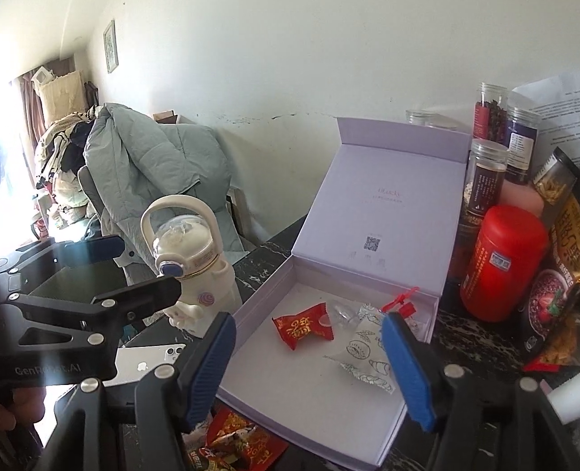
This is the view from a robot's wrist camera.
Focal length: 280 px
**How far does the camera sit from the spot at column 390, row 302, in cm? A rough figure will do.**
Roughly 32 cm.

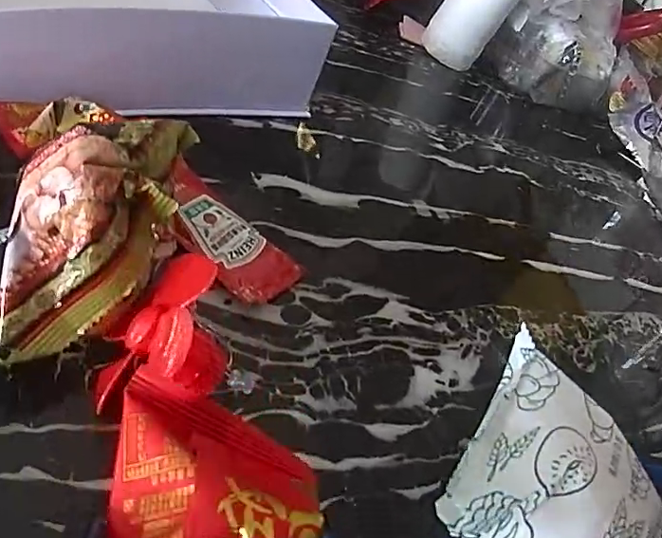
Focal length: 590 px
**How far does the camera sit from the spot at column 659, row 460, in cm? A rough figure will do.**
Roughly 25 cm.

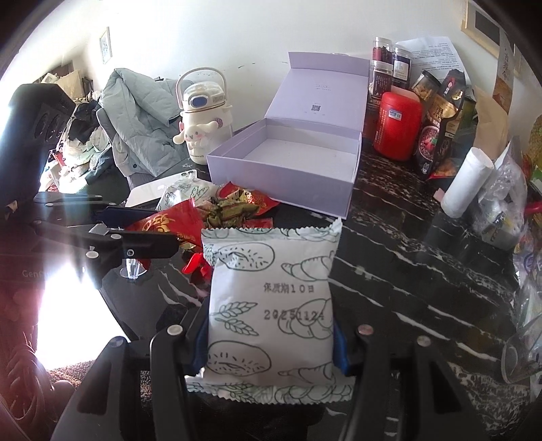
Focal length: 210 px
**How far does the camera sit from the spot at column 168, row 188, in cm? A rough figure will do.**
Roughly 27 cm.

